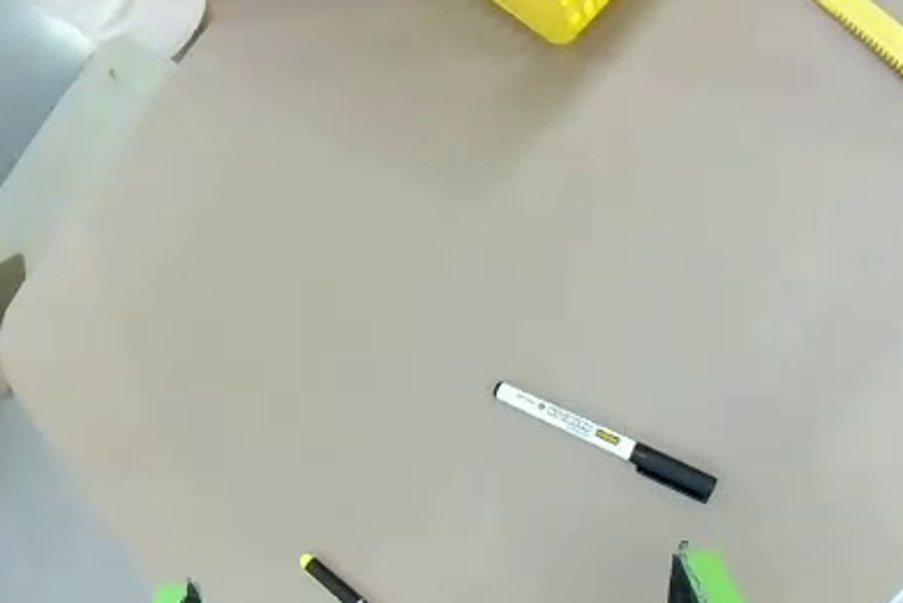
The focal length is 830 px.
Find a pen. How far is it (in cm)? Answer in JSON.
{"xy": [650, 458], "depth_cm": 44.9}
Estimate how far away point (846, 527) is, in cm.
41.5
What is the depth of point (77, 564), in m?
1.745
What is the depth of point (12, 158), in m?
1.888
